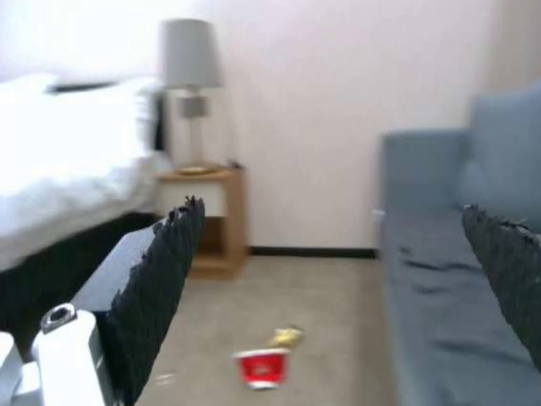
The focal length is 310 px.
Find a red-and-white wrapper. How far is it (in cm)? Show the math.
Location: (264, 365)
Edges: (242, 370), (286, 367)
Size in the image = sqrt((286 - 242)^2 + (370 - 367)^2) = 44 px
Real size: about 14.9 cm
Distance = focal length * real size / size in the image = 310 * 14.9 / 44 = 105.0 cm
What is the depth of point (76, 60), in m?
2.02
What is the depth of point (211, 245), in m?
1.94
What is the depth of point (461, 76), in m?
1.66
